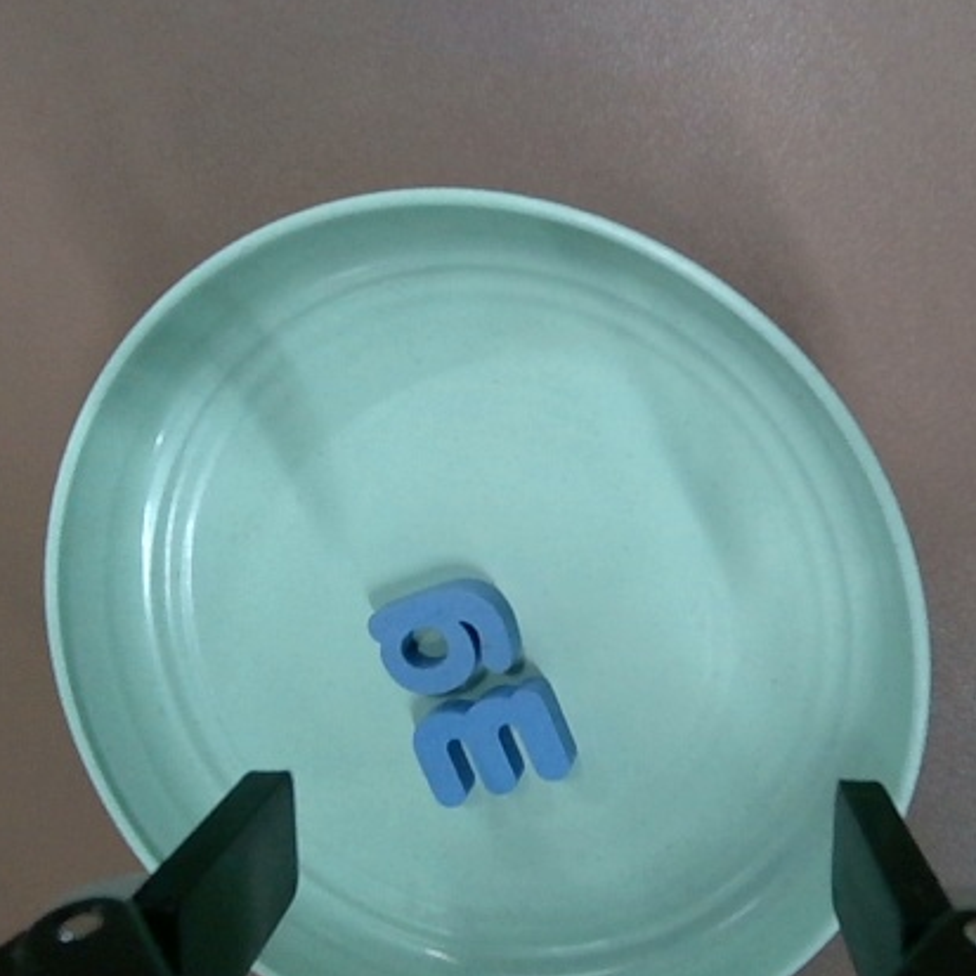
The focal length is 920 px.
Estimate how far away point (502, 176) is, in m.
0.20
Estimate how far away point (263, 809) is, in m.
0.14
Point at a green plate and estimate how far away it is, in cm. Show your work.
Location: (190, 374)
Opposite edges: (48, 612), (925, 612)
Apparent span = 925 − 48 = 877 px
Actual span ≈ 19.5 cm
Distance from the camera = focal length × actual span / apparent span = 920 × 19.5 / 877 = 20.5 cm
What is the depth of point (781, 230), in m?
0.19
